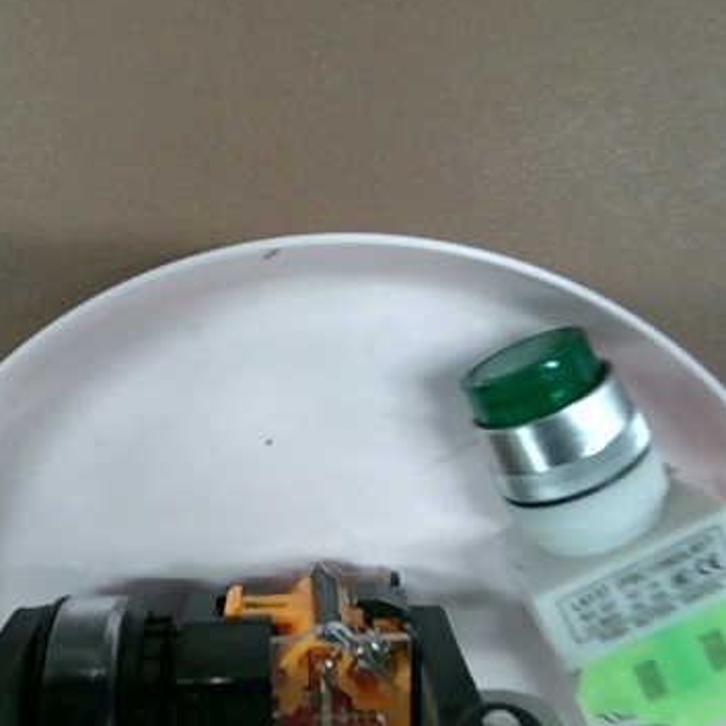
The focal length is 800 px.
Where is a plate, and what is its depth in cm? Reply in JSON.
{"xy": [241, 414], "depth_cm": 15.6}
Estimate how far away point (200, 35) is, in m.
0.149
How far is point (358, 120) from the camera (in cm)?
15.0
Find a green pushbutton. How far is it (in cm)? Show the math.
Location: (543, 373)
Edges: (473, 408), (591, 349)
Apparent size = √((591 − 473)² + (408 − 349)²) = 132 px
Physical size ≈ 2.2 cm
Depth = focal length × physical size / apparent size = 800 × 2.2 / 132 = 13.3 cm
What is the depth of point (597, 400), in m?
0.130
